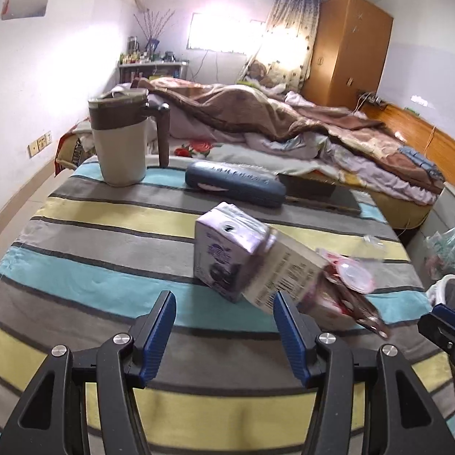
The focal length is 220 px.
To move the beige jug near (122, 142) farther from the middle of the picture, which way would it have to go, left or right?
left
A crop window starts centred on the image; to bring it closer to the beige jug near (122, 142), should it slide left or right?
left
